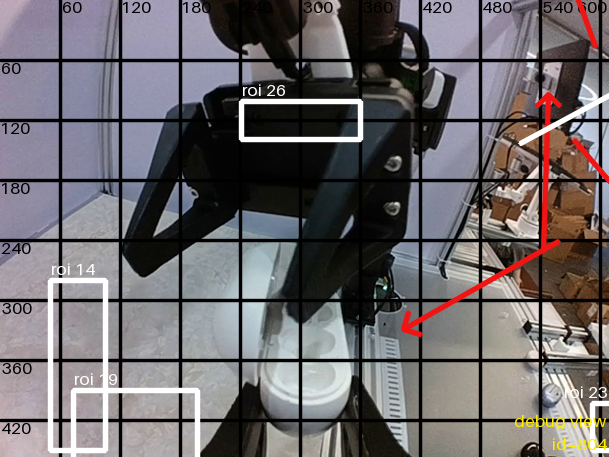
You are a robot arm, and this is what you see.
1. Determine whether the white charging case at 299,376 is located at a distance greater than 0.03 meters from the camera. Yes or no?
yes
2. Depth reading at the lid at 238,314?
0.088 meters
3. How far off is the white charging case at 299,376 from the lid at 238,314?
0.025 meters
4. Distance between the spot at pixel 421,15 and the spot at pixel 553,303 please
2.867 meters
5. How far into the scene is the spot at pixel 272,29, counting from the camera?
0.110 meters
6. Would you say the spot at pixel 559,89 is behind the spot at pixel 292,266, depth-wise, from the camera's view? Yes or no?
yes
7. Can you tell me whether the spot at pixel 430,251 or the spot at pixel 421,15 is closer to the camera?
the spot at pixel 421,15
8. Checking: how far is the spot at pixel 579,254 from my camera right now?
3.205 meters
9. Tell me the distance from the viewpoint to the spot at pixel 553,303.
2.265 meters
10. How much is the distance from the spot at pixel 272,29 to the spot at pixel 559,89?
0.759 meters
